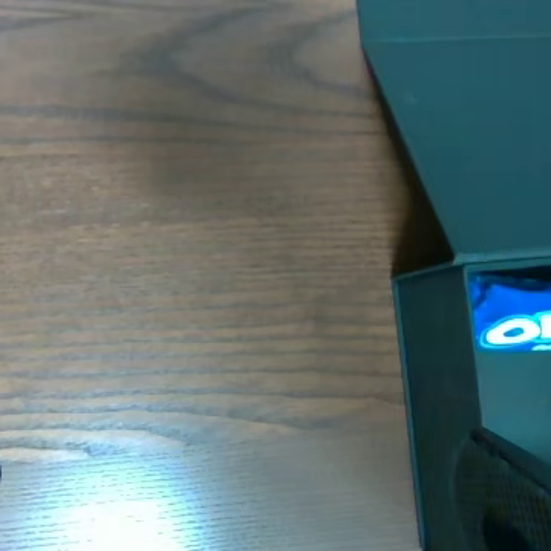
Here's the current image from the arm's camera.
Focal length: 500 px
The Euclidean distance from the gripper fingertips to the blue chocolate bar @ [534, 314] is 27.2 cm.
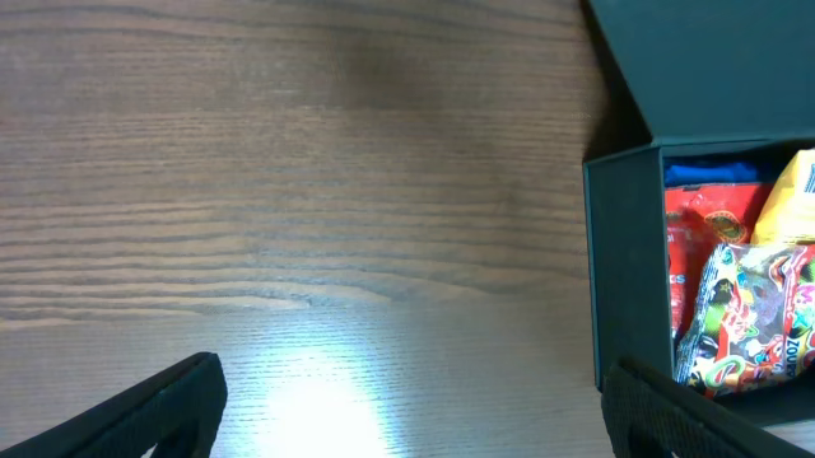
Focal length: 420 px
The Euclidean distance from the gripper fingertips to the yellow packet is 30.6 cm.
